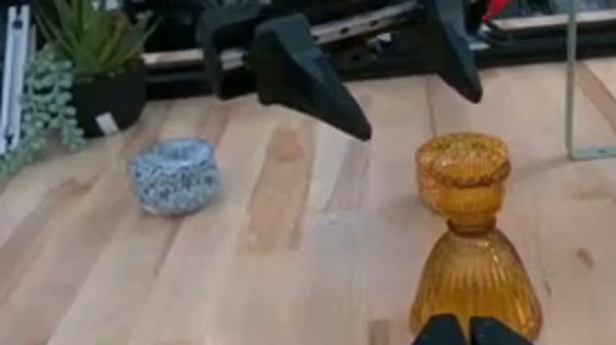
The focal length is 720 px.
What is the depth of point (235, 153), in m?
0.610
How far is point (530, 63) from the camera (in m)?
0.758
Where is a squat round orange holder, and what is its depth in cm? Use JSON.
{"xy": [473, 284], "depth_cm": 36.9}
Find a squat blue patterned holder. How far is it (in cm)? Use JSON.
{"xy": [173, 173], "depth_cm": 51.0}
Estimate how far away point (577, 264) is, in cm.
42.3
